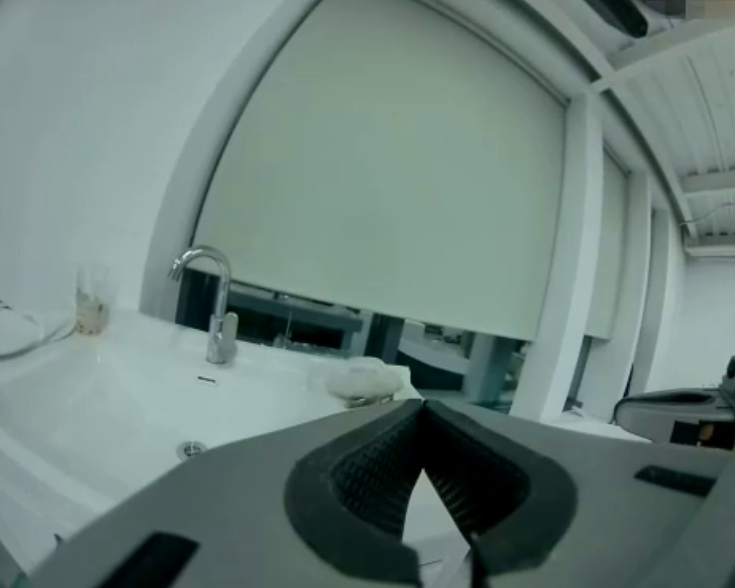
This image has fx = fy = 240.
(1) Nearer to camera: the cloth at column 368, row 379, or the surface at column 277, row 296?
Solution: cloth at column 368, row 379
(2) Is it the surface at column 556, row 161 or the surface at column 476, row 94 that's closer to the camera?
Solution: surface at column 476, row 94
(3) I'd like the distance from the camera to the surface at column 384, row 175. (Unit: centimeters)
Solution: 81.6
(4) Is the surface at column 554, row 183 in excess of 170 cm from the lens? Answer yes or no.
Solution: no
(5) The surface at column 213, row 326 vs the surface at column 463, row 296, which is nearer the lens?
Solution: surface at column 213, row 326
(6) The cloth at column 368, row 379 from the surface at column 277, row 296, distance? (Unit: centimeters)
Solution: 101.4
